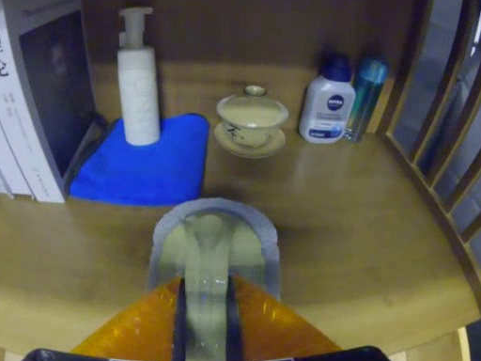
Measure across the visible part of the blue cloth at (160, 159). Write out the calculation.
True span ≈ 13.0 cm
Endpoints: (87, 159), (204, 159)
Span in pixels = 204 - 87 = 117 px
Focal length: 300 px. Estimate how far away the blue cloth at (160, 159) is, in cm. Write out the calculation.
Depth = focal length * true span / span in pixels = 300 * 13.0 / 117 = 33.3 cm
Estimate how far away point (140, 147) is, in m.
0.352
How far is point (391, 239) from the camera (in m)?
0.260
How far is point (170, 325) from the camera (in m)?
0.100
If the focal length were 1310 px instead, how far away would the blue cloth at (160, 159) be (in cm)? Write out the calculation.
Depth = focal length * true span / span in pixels = 1310 * 13.0 / 117 = 145.6 cm
